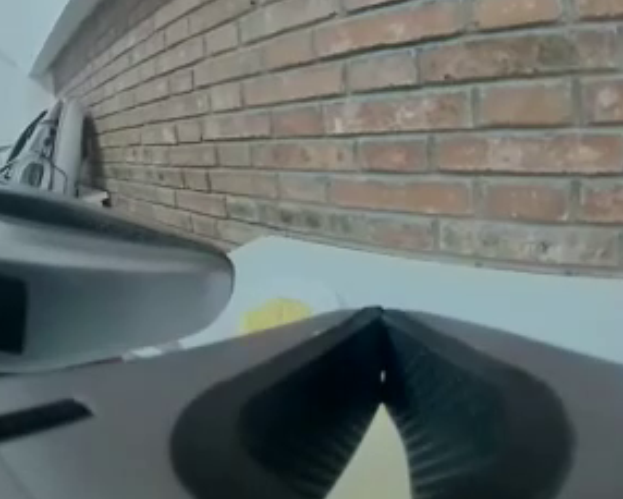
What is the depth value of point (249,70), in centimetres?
54.6 centimetres
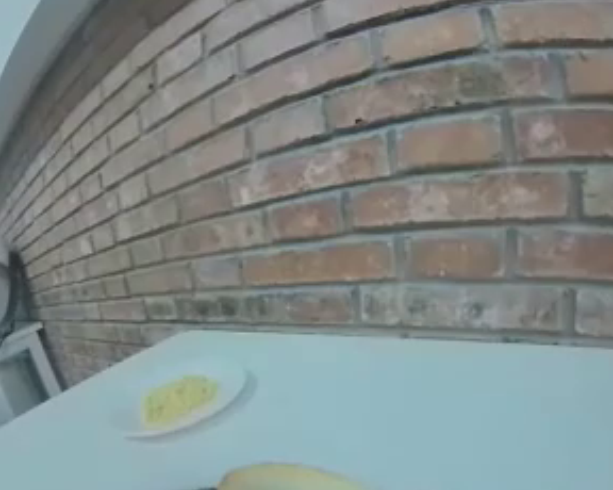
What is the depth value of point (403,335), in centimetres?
37.0 centimetres
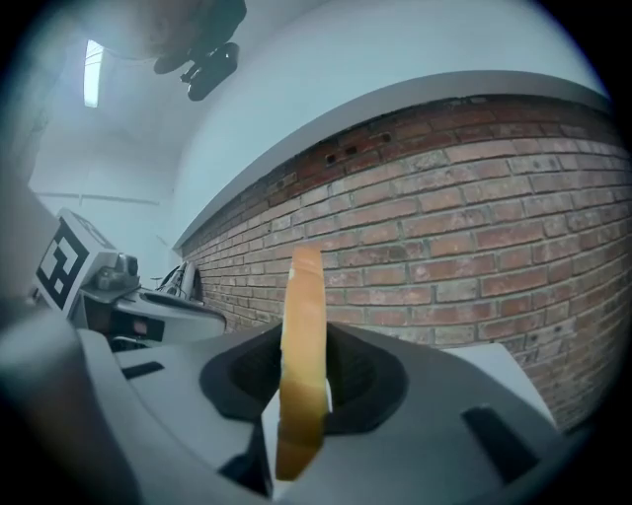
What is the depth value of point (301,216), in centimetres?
53.3 centimetres
